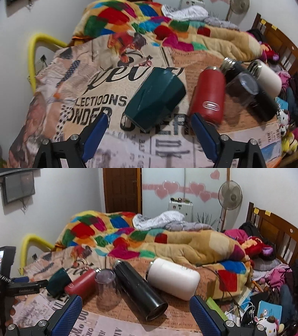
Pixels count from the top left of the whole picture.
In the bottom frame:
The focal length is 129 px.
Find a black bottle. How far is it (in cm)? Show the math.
Location: (140, 289)
Opposite edges: (130, 297), (146, 281)
Apparent size = sqrt((146 - 130)^2 + (297 - 281)^2) = 23 px
Real size ≈ 5.8 cm
Distance = focal length * real size / apparent size = 129 * 5.8 / 23 = 32.5 cm
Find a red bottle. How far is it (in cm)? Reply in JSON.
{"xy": [80, 284], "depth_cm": 32.4}
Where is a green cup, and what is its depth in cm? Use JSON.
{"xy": [59, 281], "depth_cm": 34.6}
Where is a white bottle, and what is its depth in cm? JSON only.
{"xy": [173, 281], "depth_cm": 30.6}
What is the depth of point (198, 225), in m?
0.753
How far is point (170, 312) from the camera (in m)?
0.301
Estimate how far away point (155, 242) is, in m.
0.808
